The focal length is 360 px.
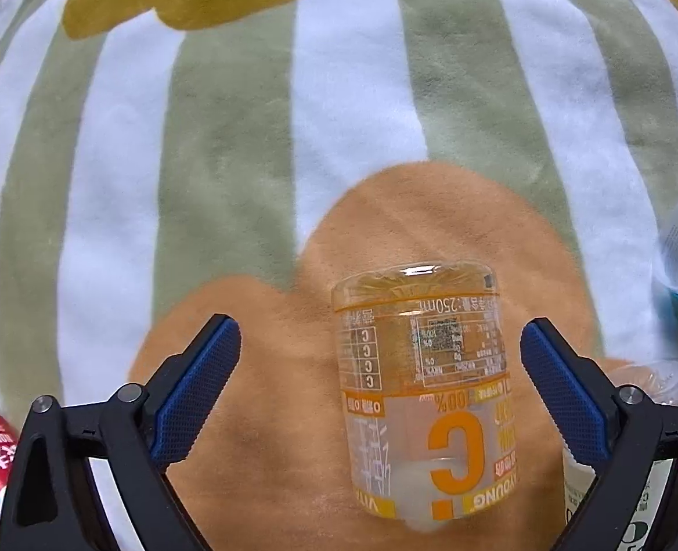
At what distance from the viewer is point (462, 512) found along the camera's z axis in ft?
0.27

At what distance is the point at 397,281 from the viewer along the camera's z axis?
0.329ft

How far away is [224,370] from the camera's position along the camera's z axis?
11.0 centimetres

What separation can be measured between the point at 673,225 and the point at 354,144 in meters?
0.19

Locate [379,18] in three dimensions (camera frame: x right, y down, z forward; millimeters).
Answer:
(21, -152, 172)

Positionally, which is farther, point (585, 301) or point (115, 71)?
point (115, 71)

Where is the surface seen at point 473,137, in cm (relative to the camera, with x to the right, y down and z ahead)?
(6.8, -6.9, 16.2)

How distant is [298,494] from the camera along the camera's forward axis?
13.7 centimetres

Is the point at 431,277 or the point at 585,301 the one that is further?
the point at 585,301

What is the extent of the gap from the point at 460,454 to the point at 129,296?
154 mm

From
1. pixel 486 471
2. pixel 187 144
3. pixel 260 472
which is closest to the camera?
pixel 486 471

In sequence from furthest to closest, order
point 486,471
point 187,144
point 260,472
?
point 187,144, point 260,472, point 486,471

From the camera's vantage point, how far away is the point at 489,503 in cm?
8.5

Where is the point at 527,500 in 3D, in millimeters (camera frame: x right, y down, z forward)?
(83, 112, 128)

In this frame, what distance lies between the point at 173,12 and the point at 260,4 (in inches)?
2.54

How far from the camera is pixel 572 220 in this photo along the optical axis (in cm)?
15.1

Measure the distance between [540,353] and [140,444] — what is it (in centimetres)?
10.7

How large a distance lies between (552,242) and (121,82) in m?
0.26

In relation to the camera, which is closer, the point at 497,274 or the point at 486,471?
the point at 486,471

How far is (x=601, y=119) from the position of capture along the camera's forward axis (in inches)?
6.19

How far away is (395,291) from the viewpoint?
10.0 centimetres

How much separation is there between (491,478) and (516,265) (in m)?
0.10

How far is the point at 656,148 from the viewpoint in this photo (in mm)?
154
